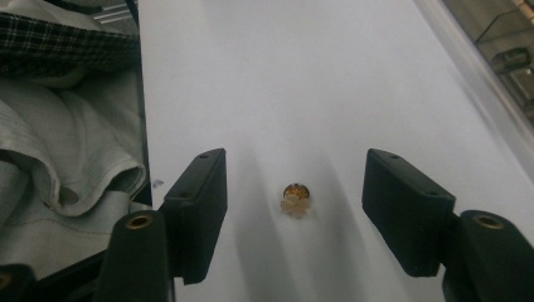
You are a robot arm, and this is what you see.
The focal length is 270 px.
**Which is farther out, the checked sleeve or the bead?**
The checked sleeve

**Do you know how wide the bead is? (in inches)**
0.5 inches

